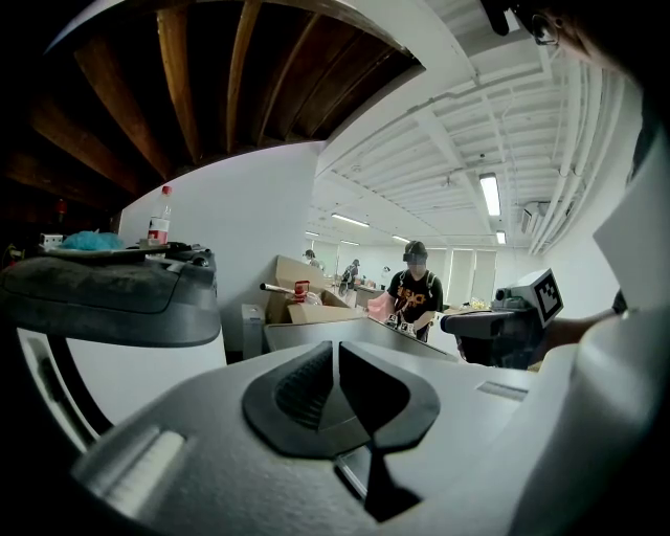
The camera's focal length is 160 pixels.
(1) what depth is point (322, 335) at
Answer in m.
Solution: 0.605 metres.
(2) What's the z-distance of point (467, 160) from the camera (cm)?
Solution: 142.9 centimetres.
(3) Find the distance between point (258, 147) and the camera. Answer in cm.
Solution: 117.8 centimetres.
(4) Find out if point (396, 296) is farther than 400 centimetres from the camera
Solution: No.
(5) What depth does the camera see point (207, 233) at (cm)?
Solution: 114.0 centimetres.
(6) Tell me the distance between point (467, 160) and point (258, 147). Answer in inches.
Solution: 95.5 inches.
